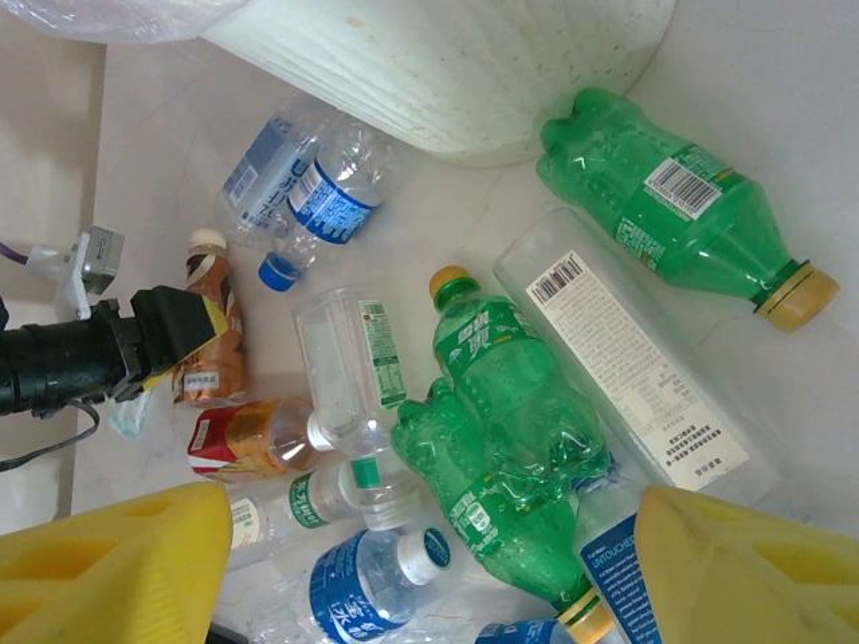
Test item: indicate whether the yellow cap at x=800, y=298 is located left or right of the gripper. Right.
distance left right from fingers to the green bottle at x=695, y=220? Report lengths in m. 0.121 m to the right.
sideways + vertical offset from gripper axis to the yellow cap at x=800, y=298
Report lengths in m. 0.161 m to the right, then 0.022 m down.
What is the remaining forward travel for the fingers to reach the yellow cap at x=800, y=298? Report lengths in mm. 142 mm.
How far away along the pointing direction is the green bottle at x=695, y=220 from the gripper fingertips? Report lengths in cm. 16.8 cm.
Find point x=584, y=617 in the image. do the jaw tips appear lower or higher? Higher.
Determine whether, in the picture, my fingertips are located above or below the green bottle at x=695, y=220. Below.
